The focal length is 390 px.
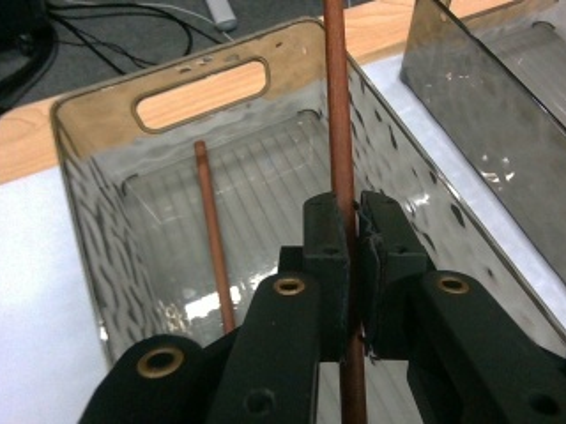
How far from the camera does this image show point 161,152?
0.265 meters

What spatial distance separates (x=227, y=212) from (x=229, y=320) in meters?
0.071

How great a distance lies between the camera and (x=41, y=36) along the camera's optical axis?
1316 millimetres

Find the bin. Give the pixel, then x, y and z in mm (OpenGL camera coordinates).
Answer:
[78, 177], at (-101, 17, -198)

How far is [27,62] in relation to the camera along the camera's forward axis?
1.250 meters

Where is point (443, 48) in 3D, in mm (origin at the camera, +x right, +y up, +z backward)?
(101, 104, -236)

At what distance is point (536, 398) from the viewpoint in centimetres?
4.7

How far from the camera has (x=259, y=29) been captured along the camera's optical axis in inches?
50.67

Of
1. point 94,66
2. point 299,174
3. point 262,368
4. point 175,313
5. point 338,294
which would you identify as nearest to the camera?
point 262,368

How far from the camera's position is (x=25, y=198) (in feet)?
0.891

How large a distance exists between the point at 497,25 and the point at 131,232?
32.4cm

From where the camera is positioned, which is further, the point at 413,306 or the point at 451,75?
the point at 451,75

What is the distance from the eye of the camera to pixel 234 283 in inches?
9.08

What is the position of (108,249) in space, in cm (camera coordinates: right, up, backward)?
(-8.4, -1.8, -19.3)

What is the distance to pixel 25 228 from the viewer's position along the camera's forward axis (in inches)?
10.27

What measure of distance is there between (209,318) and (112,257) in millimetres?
64

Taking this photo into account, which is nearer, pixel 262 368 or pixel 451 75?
pixel 262 368

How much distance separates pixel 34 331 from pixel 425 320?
236mm
